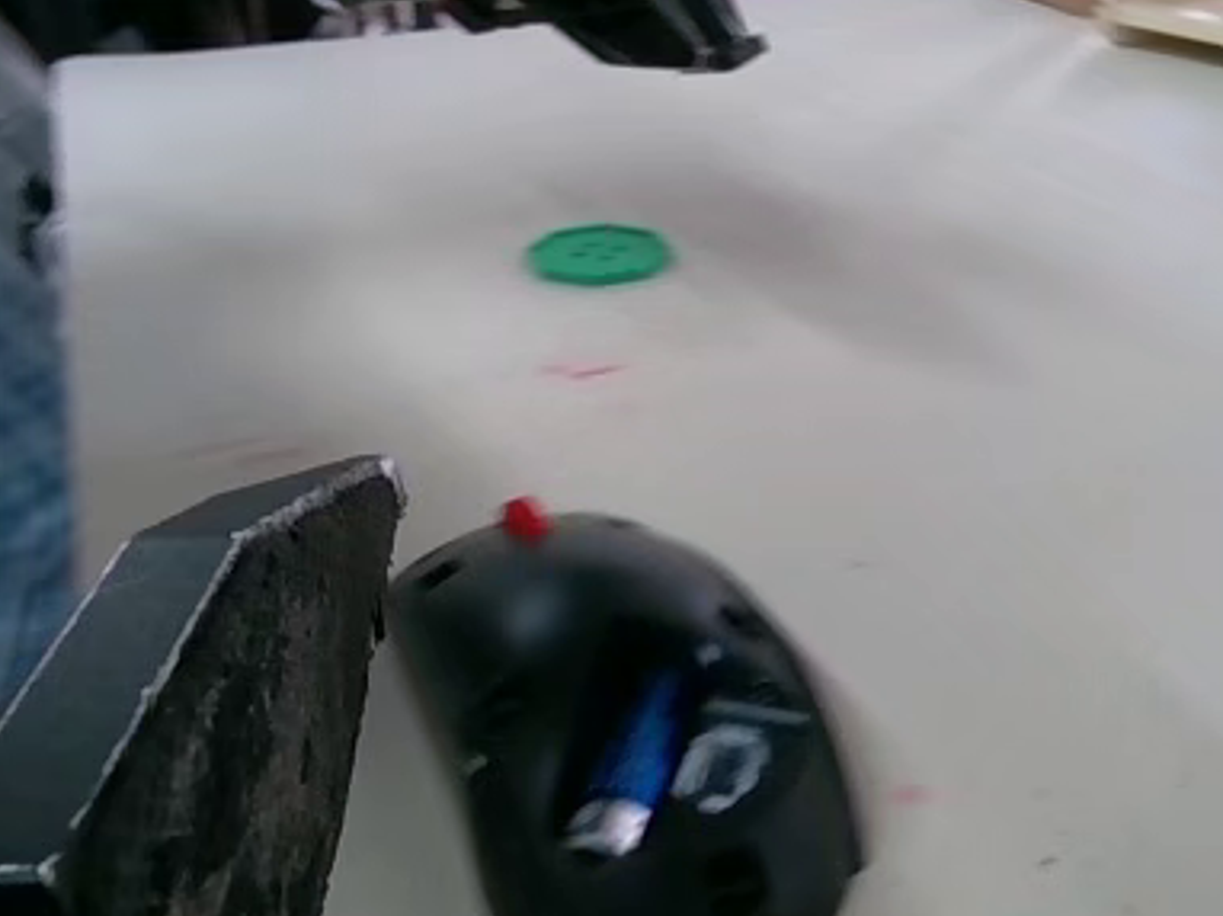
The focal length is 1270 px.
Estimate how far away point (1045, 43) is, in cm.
79.7
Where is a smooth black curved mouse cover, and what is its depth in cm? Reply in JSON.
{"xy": [526, 632], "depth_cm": 21.2}
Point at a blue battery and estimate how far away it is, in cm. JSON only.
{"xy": [638, 763], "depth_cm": 19.1}
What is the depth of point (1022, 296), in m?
0.417
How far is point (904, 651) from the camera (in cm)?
25.0
